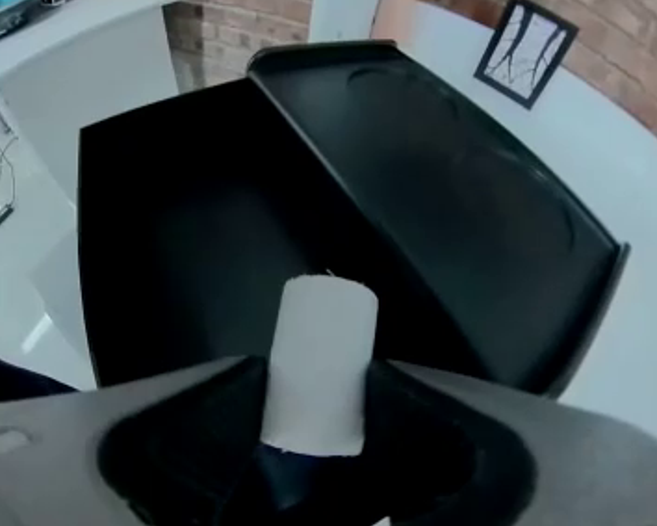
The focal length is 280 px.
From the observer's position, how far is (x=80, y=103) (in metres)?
0.464

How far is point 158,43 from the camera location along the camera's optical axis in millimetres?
556

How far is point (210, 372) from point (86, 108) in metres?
0.798

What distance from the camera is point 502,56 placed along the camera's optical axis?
330 mm

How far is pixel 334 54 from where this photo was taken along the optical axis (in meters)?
0.167

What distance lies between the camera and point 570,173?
0.418 meters

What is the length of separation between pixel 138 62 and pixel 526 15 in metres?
0.874

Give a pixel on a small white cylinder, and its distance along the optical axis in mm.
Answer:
(320, 335), 102 mm

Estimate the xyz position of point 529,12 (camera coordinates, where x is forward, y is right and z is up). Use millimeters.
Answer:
(257, 300, 347)

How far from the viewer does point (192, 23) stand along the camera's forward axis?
0.625 m

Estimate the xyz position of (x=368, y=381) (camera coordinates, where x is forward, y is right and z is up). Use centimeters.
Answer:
(10.5, 1.5, -4.5)

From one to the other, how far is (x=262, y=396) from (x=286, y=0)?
766 mm

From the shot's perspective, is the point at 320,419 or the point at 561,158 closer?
the point at 320,419

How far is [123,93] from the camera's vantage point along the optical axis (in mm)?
560

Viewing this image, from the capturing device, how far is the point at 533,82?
0.328m

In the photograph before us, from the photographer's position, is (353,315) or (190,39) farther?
(190,39)

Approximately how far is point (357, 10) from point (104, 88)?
2.121ft

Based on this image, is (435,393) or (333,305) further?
(333,305)
